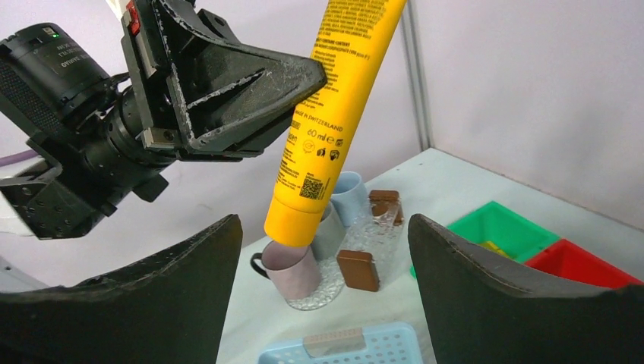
The side offset from the fingertips to the yellow tube at (361,20) works out to 17 millimeters to the right.
Measured along the approach axis, the fingertips are short of the yellow tube at (361,20) by 67 millimeters.
Relative to the camera, the pink mug at (292,271) sits at a depth of 543 millimeters.
